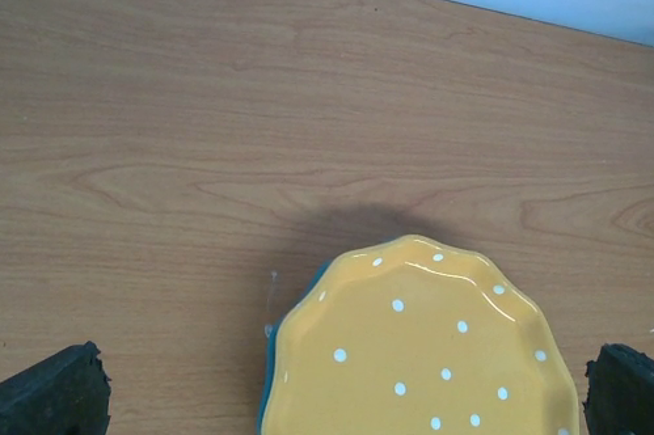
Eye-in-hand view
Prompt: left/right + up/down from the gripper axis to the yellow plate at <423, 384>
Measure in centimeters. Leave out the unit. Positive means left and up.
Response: -4.6, -15.3

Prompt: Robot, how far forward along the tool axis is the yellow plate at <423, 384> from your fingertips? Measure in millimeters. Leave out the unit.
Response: 149

